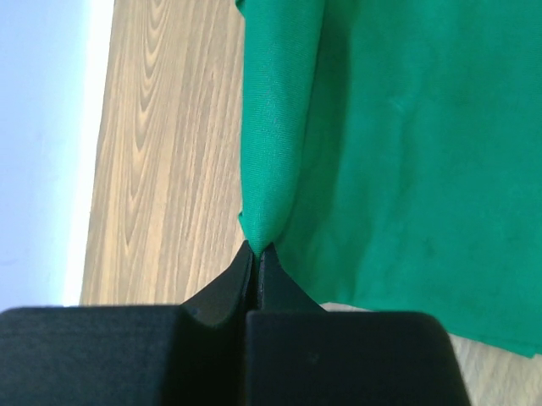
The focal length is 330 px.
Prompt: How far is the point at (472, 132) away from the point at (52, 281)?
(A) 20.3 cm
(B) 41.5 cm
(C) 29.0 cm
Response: B

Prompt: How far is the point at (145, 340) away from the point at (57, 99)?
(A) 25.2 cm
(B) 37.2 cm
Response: B

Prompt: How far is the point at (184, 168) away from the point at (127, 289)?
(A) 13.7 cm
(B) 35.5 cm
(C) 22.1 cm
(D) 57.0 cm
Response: A

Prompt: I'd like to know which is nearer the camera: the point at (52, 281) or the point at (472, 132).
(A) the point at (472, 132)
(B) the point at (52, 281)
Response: A

